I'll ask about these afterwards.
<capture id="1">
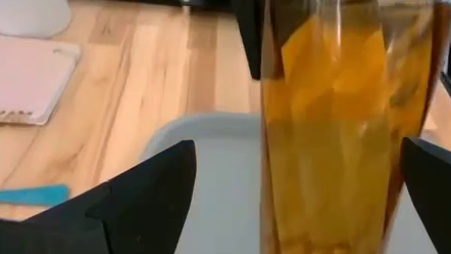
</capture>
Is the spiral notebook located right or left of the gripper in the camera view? Left
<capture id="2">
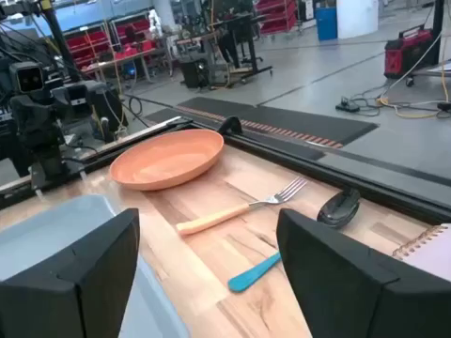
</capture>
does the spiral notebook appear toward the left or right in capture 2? Right
